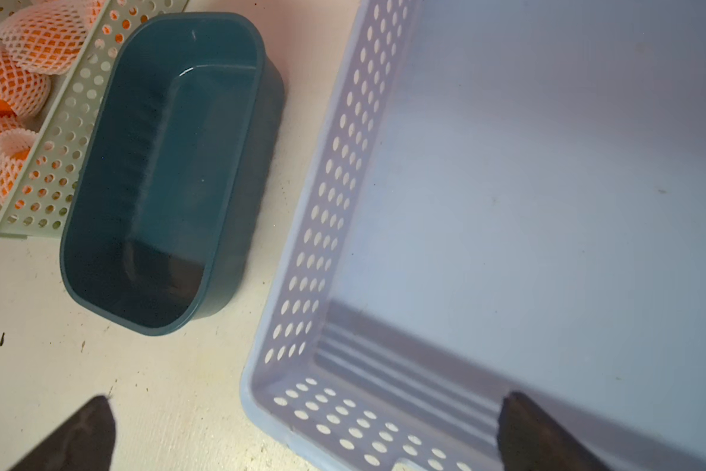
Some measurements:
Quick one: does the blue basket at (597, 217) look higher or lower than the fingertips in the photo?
higher
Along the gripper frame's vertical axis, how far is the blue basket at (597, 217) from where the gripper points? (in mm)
down 40
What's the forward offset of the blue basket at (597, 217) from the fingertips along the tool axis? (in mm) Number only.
157
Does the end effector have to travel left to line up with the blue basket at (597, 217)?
no
